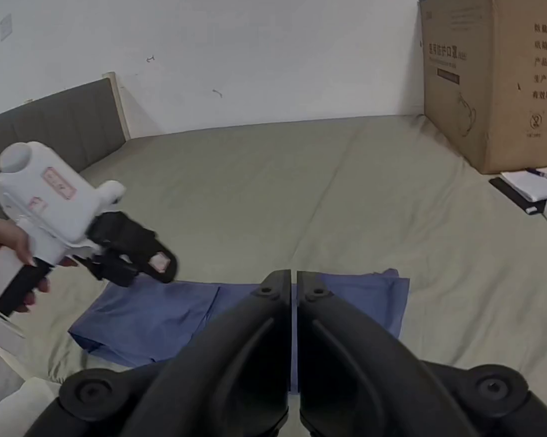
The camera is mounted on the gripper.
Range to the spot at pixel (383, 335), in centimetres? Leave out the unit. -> 7.0
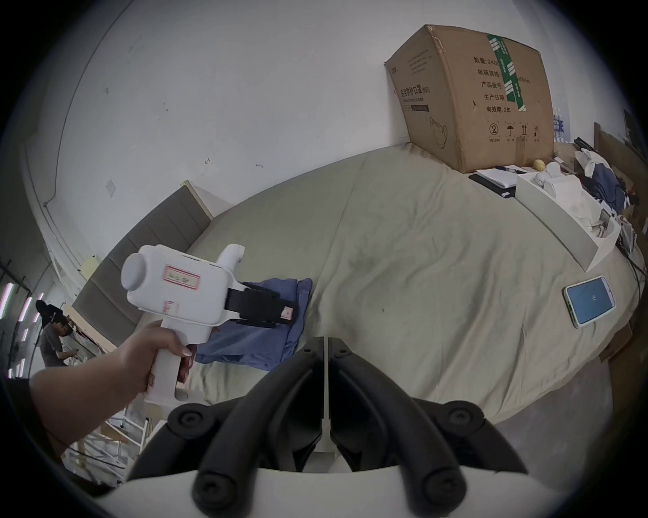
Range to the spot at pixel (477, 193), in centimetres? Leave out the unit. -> 37.8
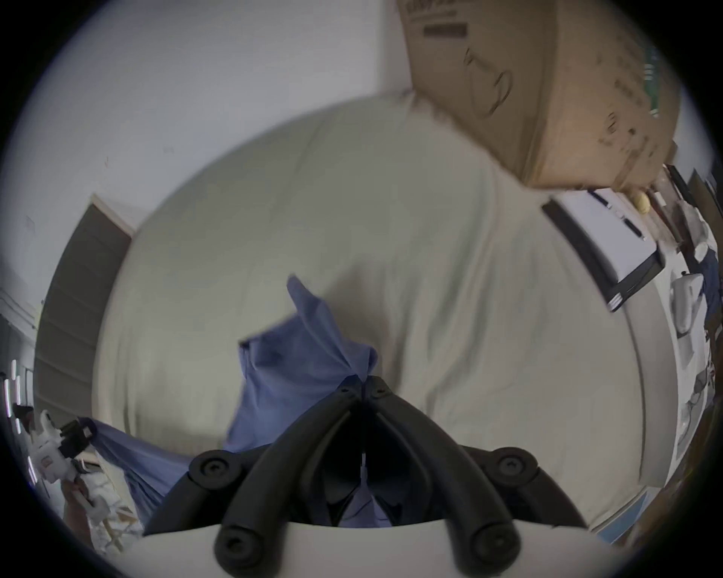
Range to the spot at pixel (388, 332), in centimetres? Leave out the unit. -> 19.4
